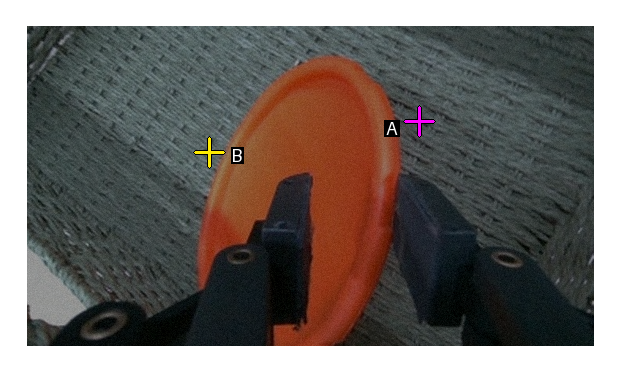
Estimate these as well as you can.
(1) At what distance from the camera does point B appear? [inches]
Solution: Point B has a depth from the camera of 9 inches.
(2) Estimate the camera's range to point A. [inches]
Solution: From the viewpoint of this photo, point A is 8 inches away.
